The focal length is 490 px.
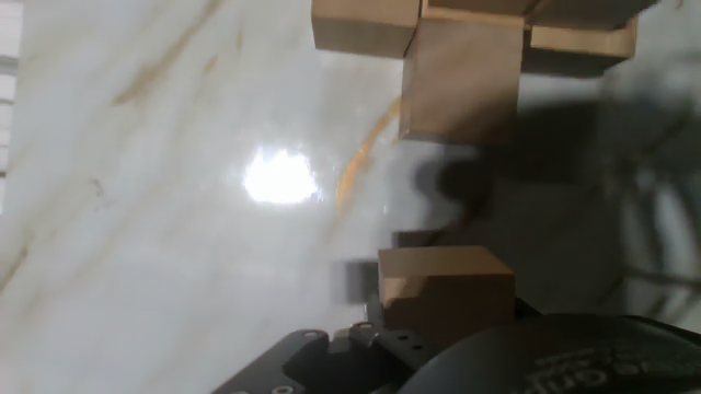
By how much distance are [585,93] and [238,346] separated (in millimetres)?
285

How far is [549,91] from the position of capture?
33.0 cm

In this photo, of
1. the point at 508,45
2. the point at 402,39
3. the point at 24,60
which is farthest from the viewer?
the point at 24,60

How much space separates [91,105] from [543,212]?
0.999 ft

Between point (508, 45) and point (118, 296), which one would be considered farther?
point (118, 296)

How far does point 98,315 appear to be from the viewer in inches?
12.85

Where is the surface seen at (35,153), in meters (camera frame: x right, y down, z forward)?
(-0.208, -0.029, 0.321)

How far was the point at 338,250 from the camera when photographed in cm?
33.0

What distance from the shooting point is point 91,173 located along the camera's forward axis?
0.323 metres

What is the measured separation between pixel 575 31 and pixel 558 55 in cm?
1.6

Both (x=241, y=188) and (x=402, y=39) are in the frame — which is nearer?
(x=402, y=39)

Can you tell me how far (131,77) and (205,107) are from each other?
1.98 inches

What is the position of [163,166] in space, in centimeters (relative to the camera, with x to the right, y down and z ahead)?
(-12.6, -2.1, 32.4)

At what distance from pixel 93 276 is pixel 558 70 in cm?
32.7

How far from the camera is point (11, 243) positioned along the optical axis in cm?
32.3

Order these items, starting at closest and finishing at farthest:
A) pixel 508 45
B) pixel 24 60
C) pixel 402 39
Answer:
pixel 508 45 → pixel 402 39 → pixel 24 60

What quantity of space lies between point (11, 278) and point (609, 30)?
1.287 feet

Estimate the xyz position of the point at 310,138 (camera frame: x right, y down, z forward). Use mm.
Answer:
(-31, -40, 326)

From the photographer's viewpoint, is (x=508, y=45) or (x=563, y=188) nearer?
(x=508, y=45)

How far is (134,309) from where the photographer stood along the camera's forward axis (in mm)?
327

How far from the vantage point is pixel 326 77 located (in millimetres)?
325

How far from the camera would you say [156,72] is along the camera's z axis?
32.1cm

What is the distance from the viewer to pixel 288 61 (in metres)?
0.324
